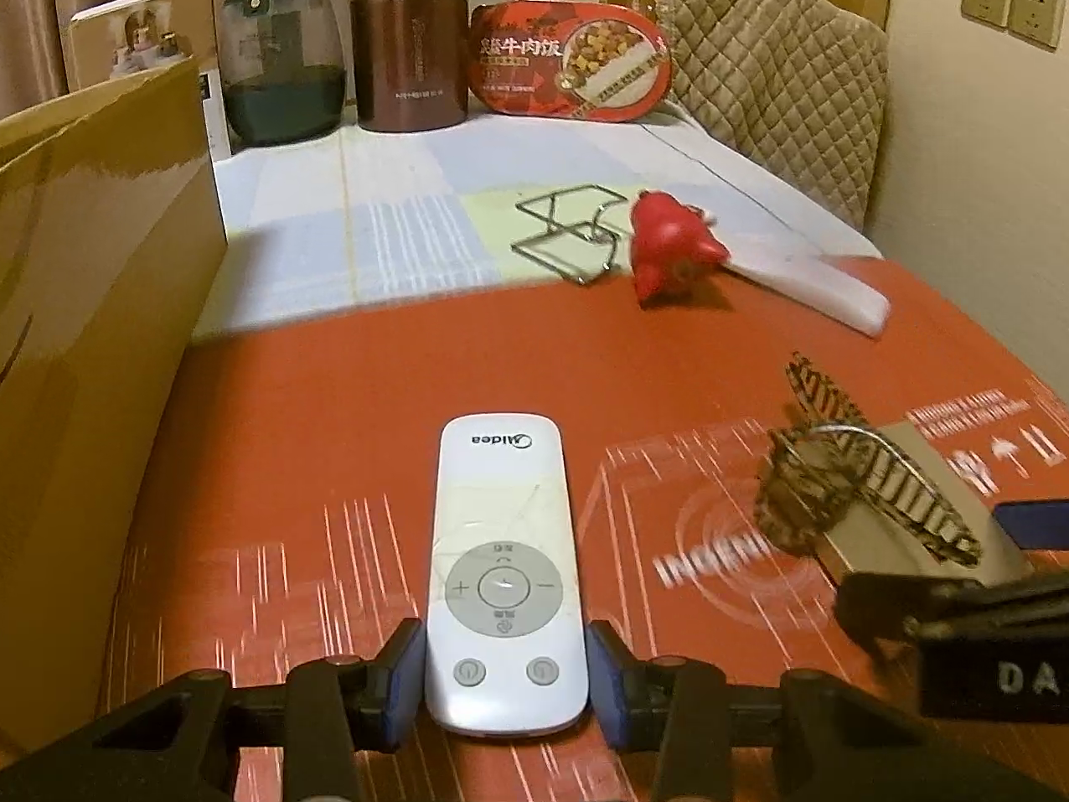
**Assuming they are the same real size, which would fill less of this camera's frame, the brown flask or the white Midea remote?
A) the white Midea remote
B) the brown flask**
B

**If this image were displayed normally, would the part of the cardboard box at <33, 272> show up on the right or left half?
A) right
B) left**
B

